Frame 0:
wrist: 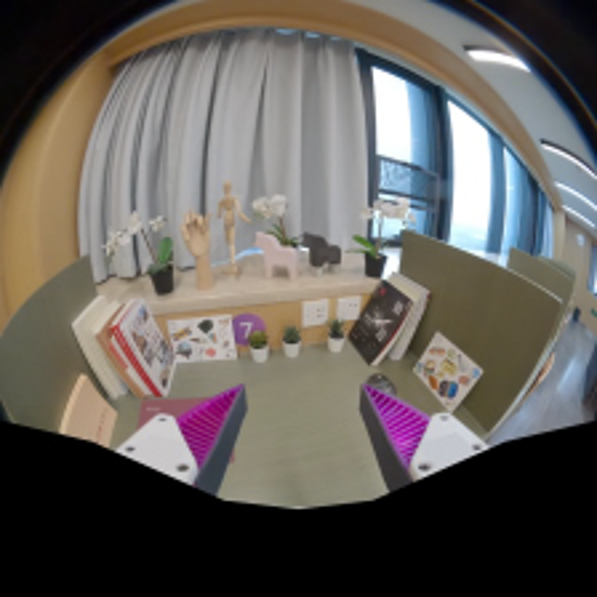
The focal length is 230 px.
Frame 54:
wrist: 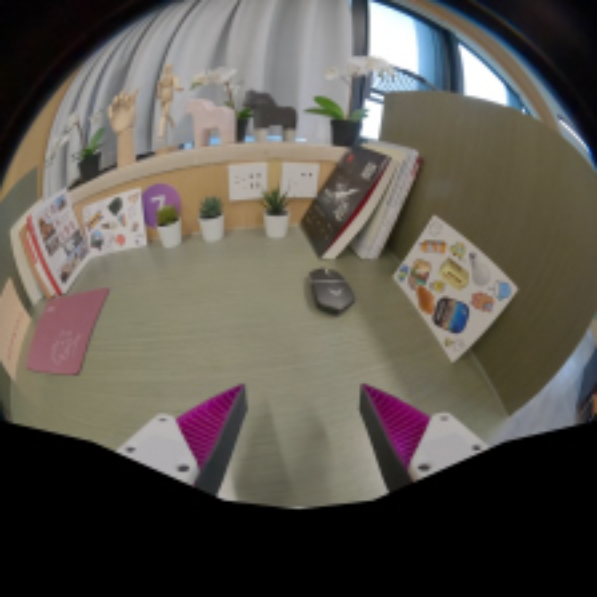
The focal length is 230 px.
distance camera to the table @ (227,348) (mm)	289
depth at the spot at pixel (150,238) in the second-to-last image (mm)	805
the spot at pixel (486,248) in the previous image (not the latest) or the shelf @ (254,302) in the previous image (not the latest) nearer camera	shelf @ (254,302) in the previous image (not the latest)
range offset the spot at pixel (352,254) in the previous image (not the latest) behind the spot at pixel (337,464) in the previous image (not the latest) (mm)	694
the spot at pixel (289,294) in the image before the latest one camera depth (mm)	714
